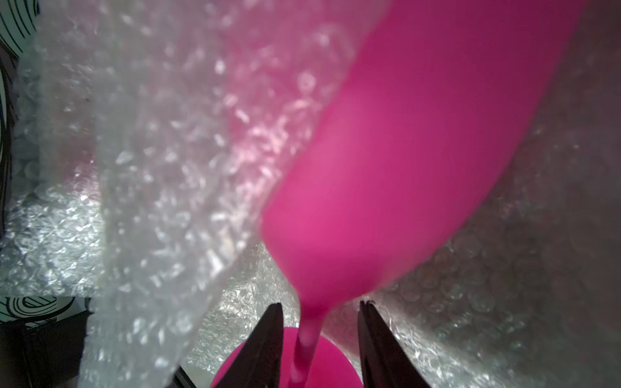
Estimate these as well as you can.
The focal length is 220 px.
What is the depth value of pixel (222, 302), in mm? 171 millimetres
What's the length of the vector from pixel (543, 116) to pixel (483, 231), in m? 0.043 metres
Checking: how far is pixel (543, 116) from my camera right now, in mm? 77 millimetres
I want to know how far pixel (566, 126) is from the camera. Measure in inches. 2.9 inches
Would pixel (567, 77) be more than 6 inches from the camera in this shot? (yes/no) No
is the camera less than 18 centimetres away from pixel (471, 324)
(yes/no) Yes
